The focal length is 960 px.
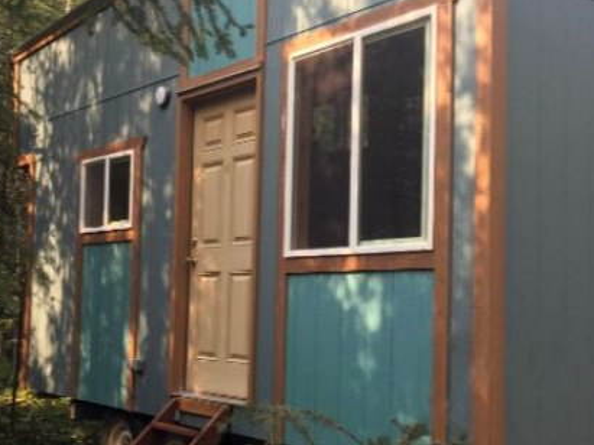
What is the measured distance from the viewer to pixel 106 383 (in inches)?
303

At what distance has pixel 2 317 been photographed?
409 inches

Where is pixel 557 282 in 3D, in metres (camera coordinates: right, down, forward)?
(1.25, 0.29, 4.60)

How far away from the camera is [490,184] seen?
430 centimetres

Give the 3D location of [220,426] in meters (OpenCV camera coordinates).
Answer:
(-0.44, 1.17, 5.50)

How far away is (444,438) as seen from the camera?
14.4 ft

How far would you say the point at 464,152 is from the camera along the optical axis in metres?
4.45

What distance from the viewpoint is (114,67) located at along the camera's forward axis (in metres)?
8.02

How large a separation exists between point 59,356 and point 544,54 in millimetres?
5544

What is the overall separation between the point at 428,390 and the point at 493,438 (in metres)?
0.42

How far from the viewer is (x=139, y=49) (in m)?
7.66

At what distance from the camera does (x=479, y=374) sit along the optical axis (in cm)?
426

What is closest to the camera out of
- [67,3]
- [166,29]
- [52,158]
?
[166,29]

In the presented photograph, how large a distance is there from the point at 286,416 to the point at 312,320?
0.82m

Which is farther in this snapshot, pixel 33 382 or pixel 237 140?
pixel 33 382

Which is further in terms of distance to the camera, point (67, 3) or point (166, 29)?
point (67, 3)

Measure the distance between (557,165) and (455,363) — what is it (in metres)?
1.10

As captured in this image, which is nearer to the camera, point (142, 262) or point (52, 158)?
point (142, 262)

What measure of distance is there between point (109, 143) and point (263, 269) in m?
2.74

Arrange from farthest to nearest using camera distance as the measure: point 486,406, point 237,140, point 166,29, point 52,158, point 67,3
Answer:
point 67,3 → point 52,158 → point 237,140 → point 166,29 → point 486,406

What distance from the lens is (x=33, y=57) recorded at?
968 cm

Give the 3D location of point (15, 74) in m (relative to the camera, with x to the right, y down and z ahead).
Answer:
(-2.96, -1.55, 10.09)

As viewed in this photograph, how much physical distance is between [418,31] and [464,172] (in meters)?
0.85
